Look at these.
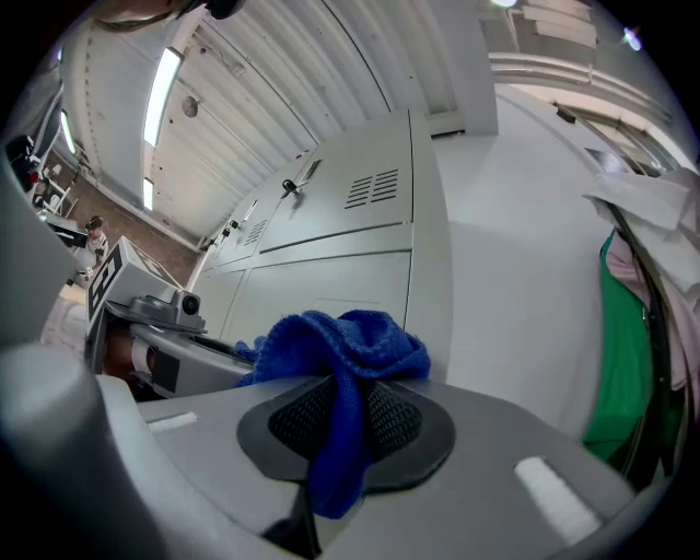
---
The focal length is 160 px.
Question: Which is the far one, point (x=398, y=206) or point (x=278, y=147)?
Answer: point (x=278, y=147)

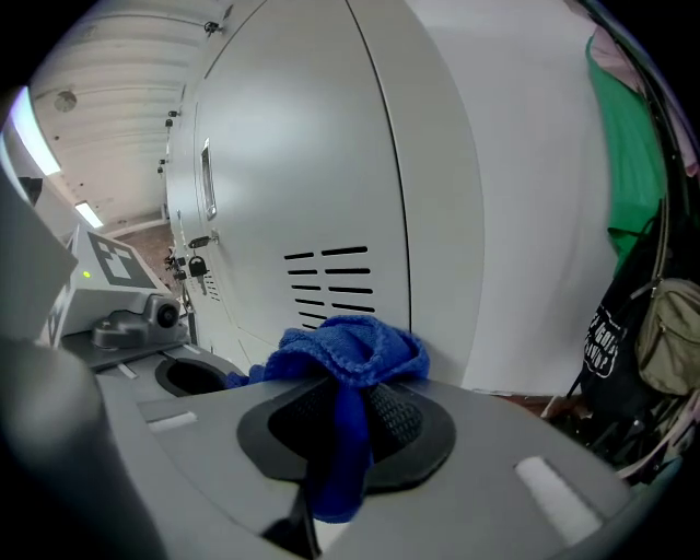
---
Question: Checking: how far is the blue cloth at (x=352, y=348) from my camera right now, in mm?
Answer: 88 mm

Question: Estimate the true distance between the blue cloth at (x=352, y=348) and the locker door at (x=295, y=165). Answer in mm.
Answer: 110 mm

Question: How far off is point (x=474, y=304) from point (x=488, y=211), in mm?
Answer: 38 mm

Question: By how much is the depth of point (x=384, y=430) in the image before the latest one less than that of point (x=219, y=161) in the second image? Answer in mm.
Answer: 57 mm

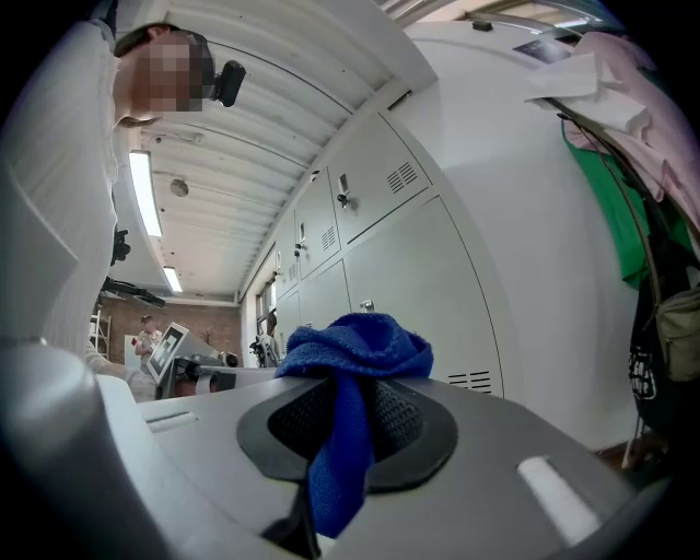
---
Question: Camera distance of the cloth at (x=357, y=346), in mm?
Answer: 91 mm

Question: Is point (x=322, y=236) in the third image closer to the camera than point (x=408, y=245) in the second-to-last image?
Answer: no

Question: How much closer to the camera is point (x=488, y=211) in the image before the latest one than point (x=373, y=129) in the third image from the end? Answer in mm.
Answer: 247 mm

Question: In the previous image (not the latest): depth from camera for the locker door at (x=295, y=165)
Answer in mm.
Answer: 82 mm

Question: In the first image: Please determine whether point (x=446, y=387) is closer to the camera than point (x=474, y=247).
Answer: yes

